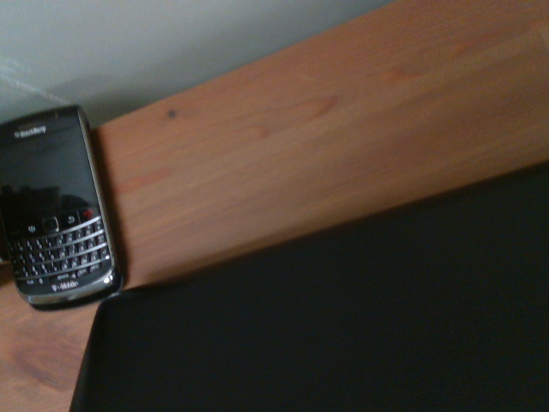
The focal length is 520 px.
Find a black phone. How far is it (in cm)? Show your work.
Location: (56, 210)
Edges: (27, 116), (69, 302)
Span in pixels = √((69 - 27)² + (302 - 116)²) = 191 px
True span ≈ 10.4 cm
Depth = focal length · true span / span in pixels = 520 · 10.4 / 191 = 28.3 cm
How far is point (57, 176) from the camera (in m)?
0.281
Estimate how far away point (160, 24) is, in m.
0.277
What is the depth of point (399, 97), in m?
0.277
